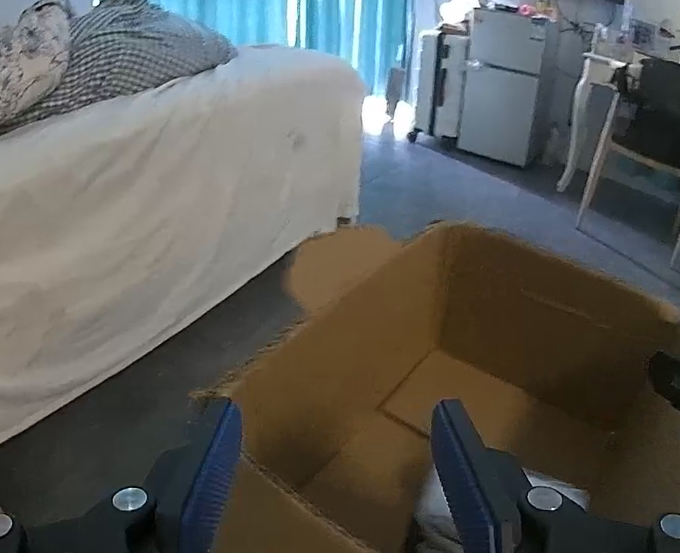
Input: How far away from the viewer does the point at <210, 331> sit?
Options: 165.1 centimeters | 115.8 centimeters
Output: 115.8 centimeters
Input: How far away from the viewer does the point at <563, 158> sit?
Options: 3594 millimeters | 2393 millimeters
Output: 2393 millimeters
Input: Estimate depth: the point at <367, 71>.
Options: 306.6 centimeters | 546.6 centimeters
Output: 306.6 centimeters
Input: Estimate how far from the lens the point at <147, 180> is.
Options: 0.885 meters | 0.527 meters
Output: 0.885 meters
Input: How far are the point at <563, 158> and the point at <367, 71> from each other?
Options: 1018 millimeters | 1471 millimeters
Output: 1471 millimeters
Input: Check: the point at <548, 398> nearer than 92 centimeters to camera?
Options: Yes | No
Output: Yes
